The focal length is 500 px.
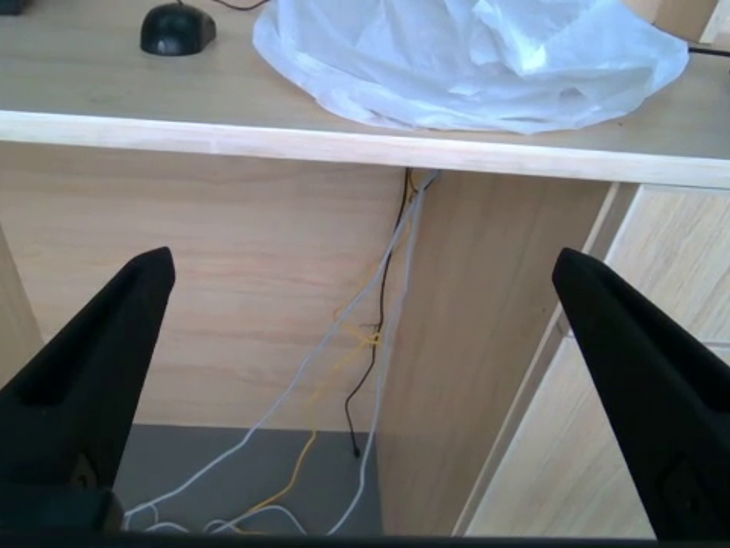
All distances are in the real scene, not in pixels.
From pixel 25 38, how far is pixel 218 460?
0.942 metres

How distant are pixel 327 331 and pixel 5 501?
96.4 cm

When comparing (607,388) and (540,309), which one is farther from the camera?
(540,309)

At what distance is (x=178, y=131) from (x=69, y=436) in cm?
23.7

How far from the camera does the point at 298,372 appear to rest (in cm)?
107.8

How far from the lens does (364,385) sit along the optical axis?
1097 mm

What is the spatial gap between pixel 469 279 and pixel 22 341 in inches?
33.71

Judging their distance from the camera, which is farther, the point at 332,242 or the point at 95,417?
the point at 332,242

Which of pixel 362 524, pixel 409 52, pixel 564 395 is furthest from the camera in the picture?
pixel 362 524

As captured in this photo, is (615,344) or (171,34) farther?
(171,34)

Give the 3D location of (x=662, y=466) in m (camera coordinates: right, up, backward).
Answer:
(0.053, -0.034, -0.091)

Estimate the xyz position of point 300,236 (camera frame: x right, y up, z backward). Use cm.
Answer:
(-11.9, 6.5, -88.4)

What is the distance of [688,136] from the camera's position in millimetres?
342

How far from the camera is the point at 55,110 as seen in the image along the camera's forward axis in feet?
0.895

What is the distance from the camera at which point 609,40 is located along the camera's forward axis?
24.3 cm

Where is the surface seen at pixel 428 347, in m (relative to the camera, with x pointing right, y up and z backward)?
(0.094, -0.115, -0.777)

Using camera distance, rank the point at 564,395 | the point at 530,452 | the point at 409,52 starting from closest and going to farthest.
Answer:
the point at 409,52 < the point at 564,395 < the point at 530,452

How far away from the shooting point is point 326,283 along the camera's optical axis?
949mm

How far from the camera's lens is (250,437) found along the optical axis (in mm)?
1149

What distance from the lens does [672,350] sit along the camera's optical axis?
0.099m

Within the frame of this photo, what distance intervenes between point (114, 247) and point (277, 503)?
64.0cm

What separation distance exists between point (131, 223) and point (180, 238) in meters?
0.086

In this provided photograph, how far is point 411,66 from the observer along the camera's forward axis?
0.278 m
